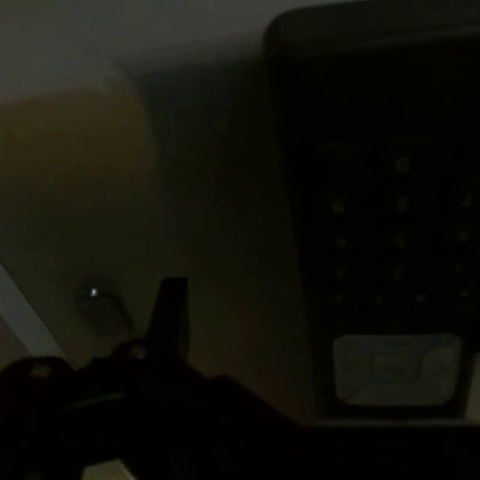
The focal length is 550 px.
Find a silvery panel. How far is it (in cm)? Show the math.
Pixel: (396, 369)
Edge pixels: (334, 371), (460, 370)
Size in the image = sqrt((460 - 334)**2 + (371 - 370)**2) = 126 px
True size ~ 3.5 cm
Depth = focal length * true size / size in the image = 550 * 3.5 / 126 = 15.3 cm
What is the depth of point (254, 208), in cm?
15.2
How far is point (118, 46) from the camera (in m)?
0.13
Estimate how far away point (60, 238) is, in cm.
16.7
